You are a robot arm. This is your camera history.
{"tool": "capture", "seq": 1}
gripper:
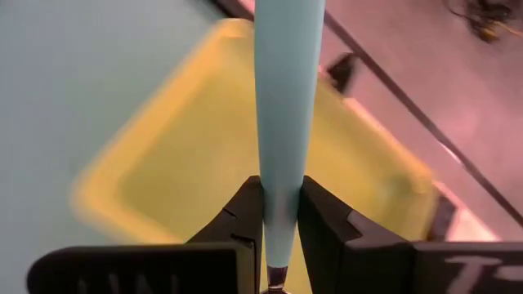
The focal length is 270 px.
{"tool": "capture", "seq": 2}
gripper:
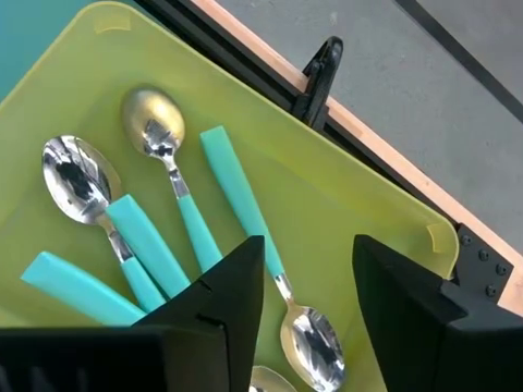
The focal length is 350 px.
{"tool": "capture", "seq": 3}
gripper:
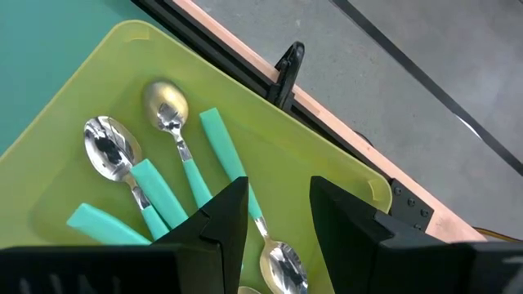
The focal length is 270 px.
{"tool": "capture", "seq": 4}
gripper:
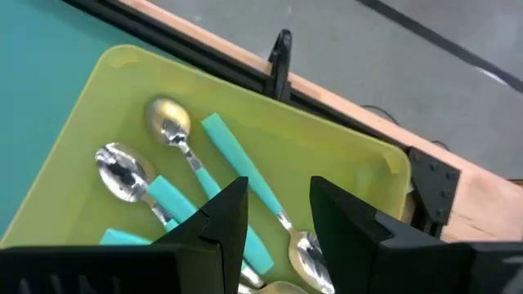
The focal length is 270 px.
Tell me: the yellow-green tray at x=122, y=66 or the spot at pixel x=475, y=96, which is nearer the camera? yellow-green tray at x=122, y=66
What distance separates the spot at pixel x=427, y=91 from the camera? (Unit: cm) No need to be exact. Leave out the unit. 131
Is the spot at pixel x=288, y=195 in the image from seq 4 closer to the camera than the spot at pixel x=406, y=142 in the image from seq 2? Yes.
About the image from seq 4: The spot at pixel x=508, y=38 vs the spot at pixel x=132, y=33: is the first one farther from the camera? Yes.
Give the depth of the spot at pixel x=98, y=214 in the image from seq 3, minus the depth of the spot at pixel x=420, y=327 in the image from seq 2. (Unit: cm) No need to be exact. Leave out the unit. 13
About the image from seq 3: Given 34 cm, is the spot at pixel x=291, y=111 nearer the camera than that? Yes.
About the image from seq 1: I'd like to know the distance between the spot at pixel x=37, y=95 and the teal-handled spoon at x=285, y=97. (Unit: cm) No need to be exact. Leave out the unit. 24
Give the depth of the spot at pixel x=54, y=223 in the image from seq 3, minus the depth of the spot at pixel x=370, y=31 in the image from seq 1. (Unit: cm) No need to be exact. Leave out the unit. -139
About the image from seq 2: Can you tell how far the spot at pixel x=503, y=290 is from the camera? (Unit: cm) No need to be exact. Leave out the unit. 27
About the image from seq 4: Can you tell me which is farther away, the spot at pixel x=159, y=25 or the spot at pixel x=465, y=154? spot at pixel x=465, y=154
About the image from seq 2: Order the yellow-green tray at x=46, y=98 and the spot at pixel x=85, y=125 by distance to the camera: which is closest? yellow-green tray at x=46, y=98
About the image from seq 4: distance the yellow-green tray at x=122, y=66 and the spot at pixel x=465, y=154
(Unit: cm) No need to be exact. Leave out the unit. 154
